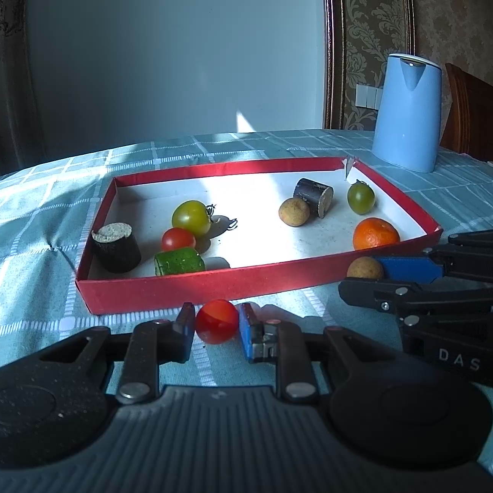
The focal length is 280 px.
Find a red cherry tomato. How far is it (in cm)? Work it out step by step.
Pixel: (216, 324)
Edges: (217, 299), (217, 343)
Size in the image = 343 - 299 = 44 px
Actual size ≈ 2.3 cm
Depth = focal length * actual size / size in the image = 280 * 2.3 / 44 = 14.6 cm
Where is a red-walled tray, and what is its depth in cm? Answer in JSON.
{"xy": [283, 250], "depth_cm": 24.4}
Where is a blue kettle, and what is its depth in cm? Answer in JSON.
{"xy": [408, 124], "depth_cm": 41.4}
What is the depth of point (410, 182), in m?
0.385
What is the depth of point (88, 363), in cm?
6.8
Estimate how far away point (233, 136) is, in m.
0.595
